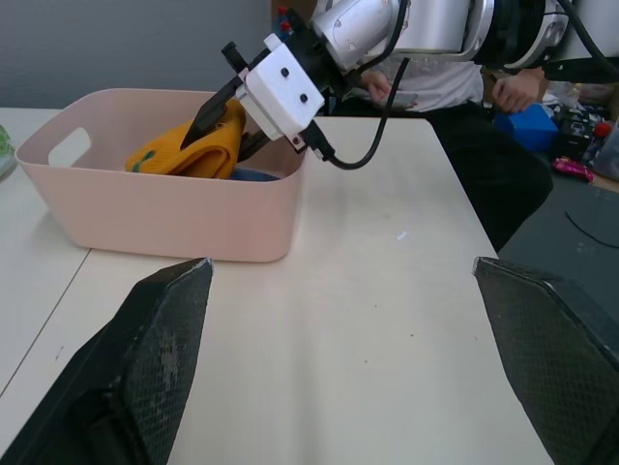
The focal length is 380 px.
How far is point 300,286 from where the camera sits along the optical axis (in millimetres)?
331

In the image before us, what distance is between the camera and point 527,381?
7.8 cm

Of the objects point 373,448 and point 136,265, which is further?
point 136,265

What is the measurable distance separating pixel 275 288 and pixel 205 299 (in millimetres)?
235

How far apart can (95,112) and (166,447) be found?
422 mm

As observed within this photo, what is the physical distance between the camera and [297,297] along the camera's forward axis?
1.054 feet

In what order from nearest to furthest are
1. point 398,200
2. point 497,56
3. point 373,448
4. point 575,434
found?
point 575,434 → point 373,448 → point 497,56 → point 398,200

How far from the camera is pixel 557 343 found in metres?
0.068

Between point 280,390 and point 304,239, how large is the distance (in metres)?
0.155

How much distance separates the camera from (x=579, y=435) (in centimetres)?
6.3

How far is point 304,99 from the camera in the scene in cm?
24.6

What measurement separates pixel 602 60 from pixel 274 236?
0.269 metres

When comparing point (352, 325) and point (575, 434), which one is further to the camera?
point (352, 325)

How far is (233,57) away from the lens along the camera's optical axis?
24.9 cm

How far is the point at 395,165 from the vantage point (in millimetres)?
483

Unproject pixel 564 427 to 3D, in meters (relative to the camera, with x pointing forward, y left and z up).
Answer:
(0.067, -0.046, -0.035)

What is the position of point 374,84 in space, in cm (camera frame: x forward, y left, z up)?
(98.8, -17.1, 38.2)
